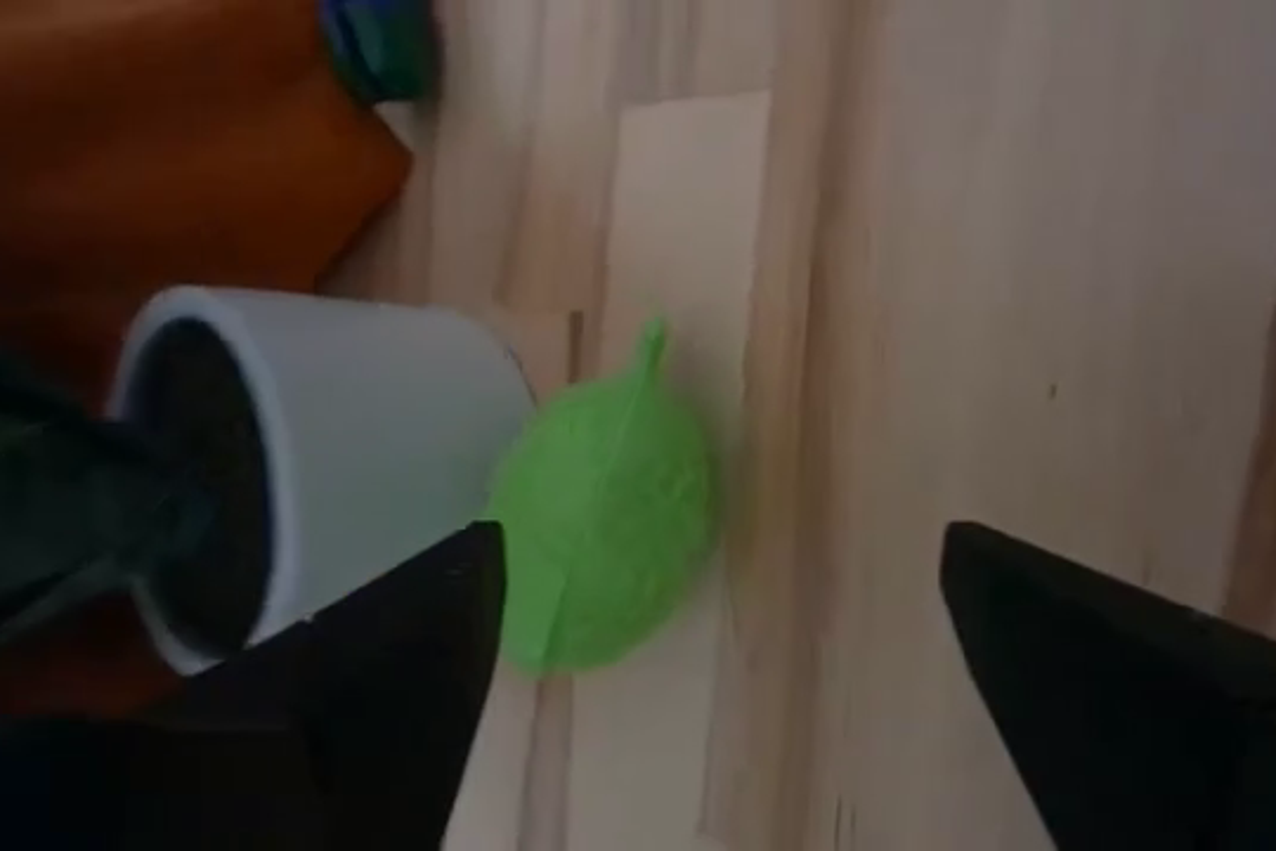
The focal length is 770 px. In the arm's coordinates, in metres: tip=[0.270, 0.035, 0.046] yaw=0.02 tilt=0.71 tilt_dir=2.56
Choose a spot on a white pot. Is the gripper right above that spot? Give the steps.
White pot: at (301, 485)
Where the gripper would land: (875, 532)
Error right in the picture ≈ -0.096 m
Error up in the picture ≈ 0.010 m
Picture right, in the arm's axes = (cos(yaw), sin(yaw)) = (cos(0.02), sin(0.02)) = (1.000, 0.020)
Picture up, in the arm's axes = (-sin(yaw), cos(yaw)) = (-0.020, 1.000)
Move = error right × picture right + error up × picture up = -0.096 × (1.000, 0.020) + 0.010 × (-0.020, 1.000) = (-0.096, 0.008) m
New position = tip + move = (0.270, 0.035) + (-0.096, 0.008) = (0.174, 0.043) m
Length of the move = √((-0.096)² + 0.008²) = 0.096 m
Lined up (within 0.02 m)? 0.096 ≥ 0.02, so no
